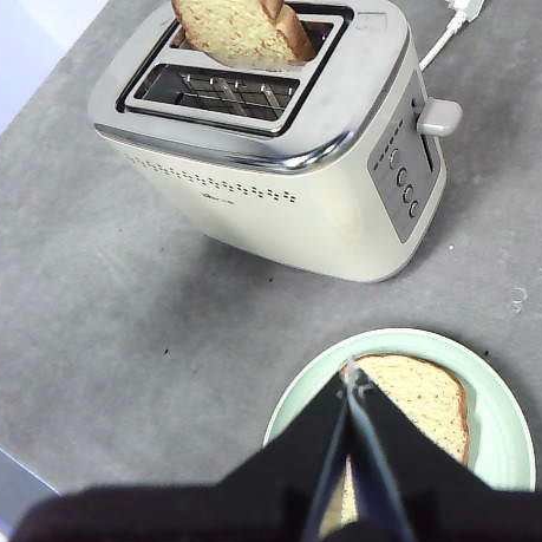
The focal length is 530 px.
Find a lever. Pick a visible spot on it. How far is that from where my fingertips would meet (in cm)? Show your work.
Where the fingertips would meet: pixel (350, 384), depth ≈ 13.4 cm
Lever: pixel (438, 116), depth ≈ 37.9 cm
Forward = object depth − fingertip depth = 37.9 − 13.4 = 24.5 cm
Right of the fingertips ≈ 6.3 cm
Down from the fingertips ≈ -14.4 cm
Straight-line distance = √(forward² + right² + down²) = √(24.5² + 6.3² + (-14.4)²) = 29.1 cm
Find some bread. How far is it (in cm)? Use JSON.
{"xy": [424, 396], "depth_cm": 39.9}
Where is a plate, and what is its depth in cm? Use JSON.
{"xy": [501, 438], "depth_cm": 38.5}
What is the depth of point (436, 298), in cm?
45.7
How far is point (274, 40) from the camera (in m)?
0.38
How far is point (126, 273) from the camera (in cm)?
58.7
